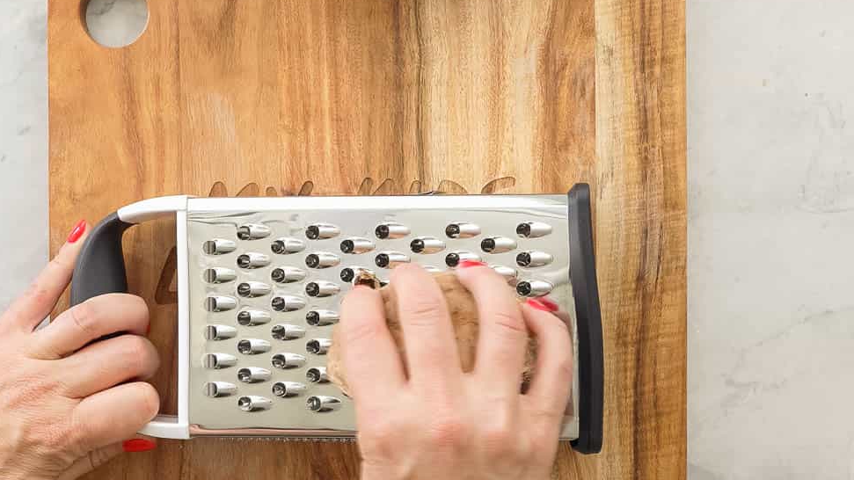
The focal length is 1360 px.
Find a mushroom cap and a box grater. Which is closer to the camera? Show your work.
Mushroom cap: pixel (457, 321), depth ≈ 59.4 cm
Box grater: pixel (307, 280), depth ≈ 68.3 cm
Comparison: 59.4 < 68.3
Closer: mushroom cap
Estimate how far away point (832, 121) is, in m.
0.739
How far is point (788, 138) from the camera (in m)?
0.741
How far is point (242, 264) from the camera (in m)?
0.686
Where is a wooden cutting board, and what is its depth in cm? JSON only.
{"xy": [380, 126], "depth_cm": 71.8}
